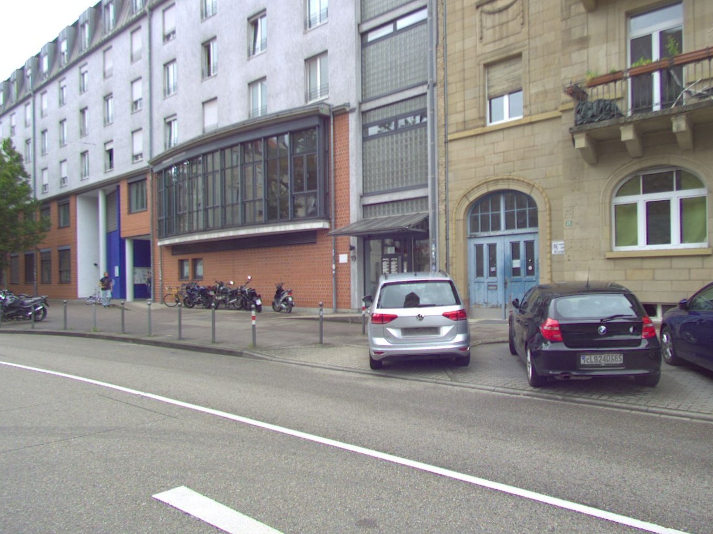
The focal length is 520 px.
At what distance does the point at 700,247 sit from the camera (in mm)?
11365

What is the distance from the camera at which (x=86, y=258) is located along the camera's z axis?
36.0m

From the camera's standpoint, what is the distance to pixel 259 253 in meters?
22.1

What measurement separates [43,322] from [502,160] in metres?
18.2

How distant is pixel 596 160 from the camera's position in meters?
12.4

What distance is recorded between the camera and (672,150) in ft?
37.7

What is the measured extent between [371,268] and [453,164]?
16.8 ft

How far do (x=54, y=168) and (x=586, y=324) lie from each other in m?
40.5

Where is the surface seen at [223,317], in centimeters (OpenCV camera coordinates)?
(-498, 186, 1992)

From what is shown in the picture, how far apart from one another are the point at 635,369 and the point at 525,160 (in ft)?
28.8

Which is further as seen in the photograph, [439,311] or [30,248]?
[30,248]

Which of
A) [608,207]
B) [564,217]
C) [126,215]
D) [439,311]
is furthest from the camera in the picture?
[126,215]

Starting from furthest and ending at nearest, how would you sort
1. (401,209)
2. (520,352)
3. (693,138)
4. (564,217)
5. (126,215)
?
(126,215), (401,209), (564,217), (693,138), (520,352)

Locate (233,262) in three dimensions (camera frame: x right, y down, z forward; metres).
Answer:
(-5.43, -0.22, 23.42)

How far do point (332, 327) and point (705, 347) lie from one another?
9.94 meters

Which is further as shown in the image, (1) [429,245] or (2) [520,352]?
(1) [429,245]

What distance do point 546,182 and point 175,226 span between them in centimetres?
1765

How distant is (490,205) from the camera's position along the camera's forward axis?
17377 millimetres

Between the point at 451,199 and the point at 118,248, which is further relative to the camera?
the point at 118,248

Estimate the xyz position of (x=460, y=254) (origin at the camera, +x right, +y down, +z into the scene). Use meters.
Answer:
(3.13, -0.35, 15.60)

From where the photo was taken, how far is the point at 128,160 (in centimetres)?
3031

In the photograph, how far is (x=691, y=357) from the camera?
776 cm

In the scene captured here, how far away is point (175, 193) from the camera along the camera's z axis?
25142mm
